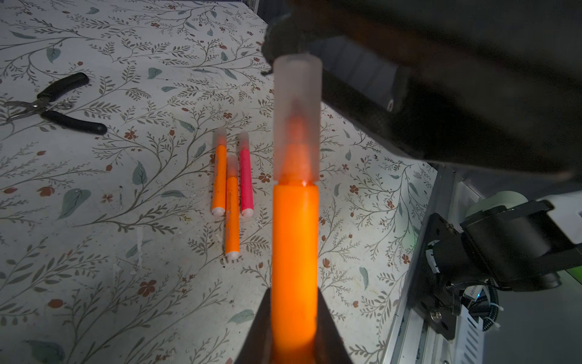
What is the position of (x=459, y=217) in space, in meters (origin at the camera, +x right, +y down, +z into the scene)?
(0.361, 0.071, 0.440)

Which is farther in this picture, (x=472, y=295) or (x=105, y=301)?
(x=472, y=295)

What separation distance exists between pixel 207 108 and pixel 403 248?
38.7cm

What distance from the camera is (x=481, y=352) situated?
28.7 centimetres

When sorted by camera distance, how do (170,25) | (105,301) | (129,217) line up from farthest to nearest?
(170,25) > (129,217) > (105,301)

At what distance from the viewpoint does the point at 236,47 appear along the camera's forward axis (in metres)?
0.466

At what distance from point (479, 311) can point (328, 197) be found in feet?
0.962

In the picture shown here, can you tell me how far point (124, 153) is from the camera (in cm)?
25.0

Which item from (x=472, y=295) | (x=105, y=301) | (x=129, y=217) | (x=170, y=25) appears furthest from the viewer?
(x=170, y=25)

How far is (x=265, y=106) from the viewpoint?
15.52 inches

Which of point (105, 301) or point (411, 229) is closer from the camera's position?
point (105, 301)

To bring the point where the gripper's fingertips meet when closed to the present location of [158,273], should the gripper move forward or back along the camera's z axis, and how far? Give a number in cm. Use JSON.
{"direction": "forward", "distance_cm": 10.8}

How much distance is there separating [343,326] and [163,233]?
227 millimetres

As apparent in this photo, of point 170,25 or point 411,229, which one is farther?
point 170,25

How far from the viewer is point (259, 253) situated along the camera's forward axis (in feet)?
0.812

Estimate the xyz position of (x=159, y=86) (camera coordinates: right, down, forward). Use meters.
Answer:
(-0.210, -0.141, 0.325)

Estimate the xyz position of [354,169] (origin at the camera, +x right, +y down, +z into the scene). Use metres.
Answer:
(0.122, -0.022, 0.394)

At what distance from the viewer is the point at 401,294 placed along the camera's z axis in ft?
0.949

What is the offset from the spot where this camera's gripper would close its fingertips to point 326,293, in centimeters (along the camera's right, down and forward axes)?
(4.3, 7.8, 15.9)

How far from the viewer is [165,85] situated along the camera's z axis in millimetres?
330

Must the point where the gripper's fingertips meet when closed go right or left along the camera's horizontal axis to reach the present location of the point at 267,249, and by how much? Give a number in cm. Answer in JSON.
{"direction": "left", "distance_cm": 2.9}

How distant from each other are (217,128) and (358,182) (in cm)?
26.1

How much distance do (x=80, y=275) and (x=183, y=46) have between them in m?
0.391

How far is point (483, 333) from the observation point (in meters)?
0.305

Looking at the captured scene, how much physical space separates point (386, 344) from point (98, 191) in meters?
0.368

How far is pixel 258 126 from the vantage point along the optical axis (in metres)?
0.360

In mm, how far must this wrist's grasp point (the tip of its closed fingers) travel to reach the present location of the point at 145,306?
171
